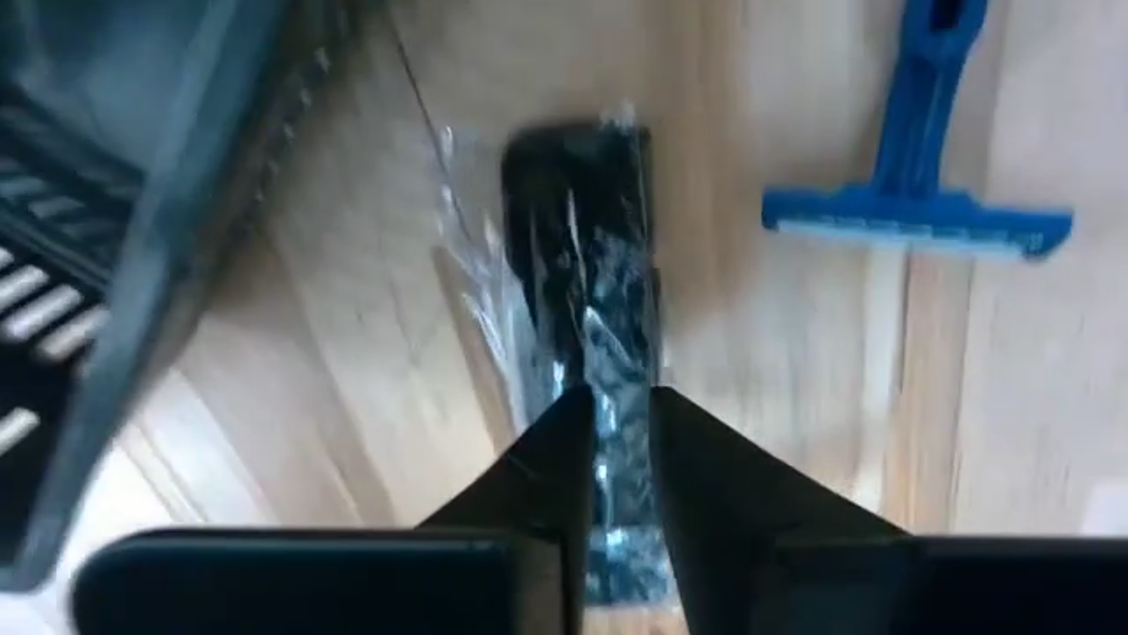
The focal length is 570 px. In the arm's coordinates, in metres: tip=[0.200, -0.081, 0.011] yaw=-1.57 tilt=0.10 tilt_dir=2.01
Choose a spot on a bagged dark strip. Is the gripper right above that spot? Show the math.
Bagged dark strip: at (582, 265)
Going straight down, the gripper lands at: (621, 407)
Gap right in the picture ≈ -0.008 m
Gap up in the picture ≈ 0.030 m
Picture right, in the arm's axes = (cos(yaw), sin(yaw)) = (cos(-1.57), sin(-1.57)) = (0.001, -1.000)
Picture up, in the arm's axes = (-sin(yaw), cos(yaw)) = (1.000, 0.001)
Move = gap right * picture right + gap up * picture up = -0.008 * (0.001, -1.000) + 0.030 * (1.000, 0.001) = (0.030, 0.008) m
New position = tip + move = (0.200, -0.081) + (0.030, 0.008) = (0.230, -0.073) m
Length of the move = sqrt(0.030^2 + 0.008^2) = 0.031 m
Lined up (within 0.02 m)? 0.031 >= 0.02, so no
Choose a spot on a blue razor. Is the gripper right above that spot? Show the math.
Blue razor: at (917, 186)
Going straight down, the gripper lands at: (621, 407)
Gap right in the picture ≈ 0.044 m
Gap up in the picture ≈ 0.046 m
Picture right, in the arm's axes = (cos(yaw), sin(yaw)) = (cos(-1.57), sin(-1.57)) = (0.001, -1.000)
Picture up, in the arm's axes = (-sin(yaw), cos(yaw)) = (1.000, 0.001)
Move = gap right * picture right + gap up * picture up = 0.044 * (0.001, -1.000) + 0.046 * (1.000, 0.001) = (0.046, -0.044) m
New position = tip + move = (0.200, -0.081) + (0.046, -0.044) = (0.246, -0.125) m
Length of the move = sqrt(0.046^2 + (-0.044)^2) = 0.064 m
Lined up (within 0.02 m)? 0.064 >= 0.02, so no
